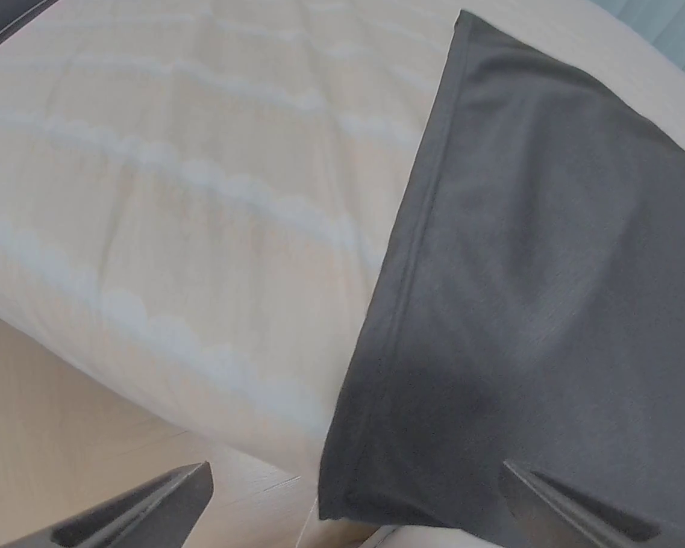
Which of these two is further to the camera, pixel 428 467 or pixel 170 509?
pixel 428 467

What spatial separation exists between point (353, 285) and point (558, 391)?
0.11 meters

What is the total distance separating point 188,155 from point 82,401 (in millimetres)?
573

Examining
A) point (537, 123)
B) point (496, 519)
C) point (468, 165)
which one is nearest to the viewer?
point (496, 519)

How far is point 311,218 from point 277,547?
1.951 ft

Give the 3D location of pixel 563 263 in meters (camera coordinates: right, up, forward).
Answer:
(0.119, 0.009, 0.148)

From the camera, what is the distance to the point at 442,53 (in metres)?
0.23

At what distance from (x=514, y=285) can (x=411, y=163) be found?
0.281 feet

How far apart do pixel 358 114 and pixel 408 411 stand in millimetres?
166

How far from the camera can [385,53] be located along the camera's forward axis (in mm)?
219

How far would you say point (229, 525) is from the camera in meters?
0.41

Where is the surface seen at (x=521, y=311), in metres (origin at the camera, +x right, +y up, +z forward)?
(0.083, -0.016, 0.132)

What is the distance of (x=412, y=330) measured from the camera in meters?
0.13

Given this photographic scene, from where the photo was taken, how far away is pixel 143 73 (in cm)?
18.5

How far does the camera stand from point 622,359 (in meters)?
0.13

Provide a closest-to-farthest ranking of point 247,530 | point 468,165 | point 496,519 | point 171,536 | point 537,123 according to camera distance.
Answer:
point 171,536
point 496,519
point 468,165
point 537,123
point 247,530

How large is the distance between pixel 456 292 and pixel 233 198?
0.11 meters

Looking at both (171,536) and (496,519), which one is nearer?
(171,536)

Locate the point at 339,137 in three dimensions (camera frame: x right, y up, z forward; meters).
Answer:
(-0.002, 0.077, 0.172)

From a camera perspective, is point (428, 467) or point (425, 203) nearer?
point (428, 467)

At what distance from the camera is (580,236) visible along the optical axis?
6.26 inches

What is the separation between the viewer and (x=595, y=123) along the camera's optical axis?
0.734ft

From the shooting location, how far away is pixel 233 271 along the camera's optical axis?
0.432 feet
